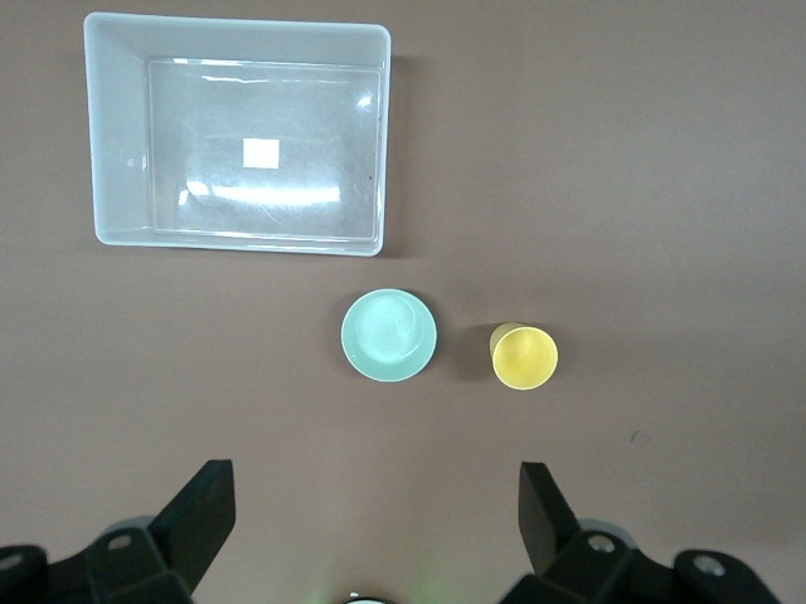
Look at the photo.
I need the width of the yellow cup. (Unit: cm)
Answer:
7.8 cm
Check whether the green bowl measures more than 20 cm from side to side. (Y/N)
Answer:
N
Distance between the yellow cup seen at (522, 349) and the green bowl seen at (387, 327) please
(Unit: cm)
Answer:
18.1 cm
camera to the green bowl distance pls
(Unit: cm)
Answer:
65.6 cm
